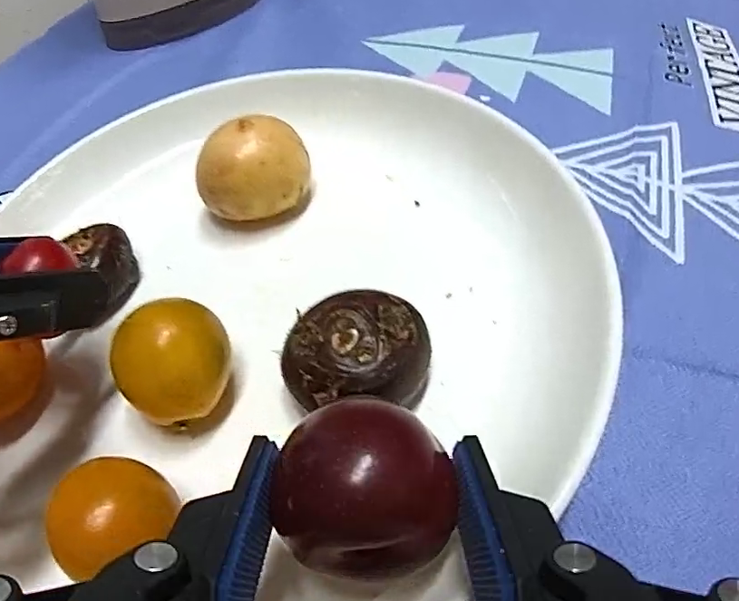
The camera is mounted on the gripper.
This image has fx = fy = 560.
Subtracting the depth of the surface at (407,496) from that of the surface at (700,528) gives 3.5 cm.
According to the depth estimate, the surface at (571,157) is 24.6 cm from the camera.
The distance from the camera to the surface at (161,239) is 22.8 cm.
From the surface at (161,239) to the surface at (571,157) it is 19.0 cm.
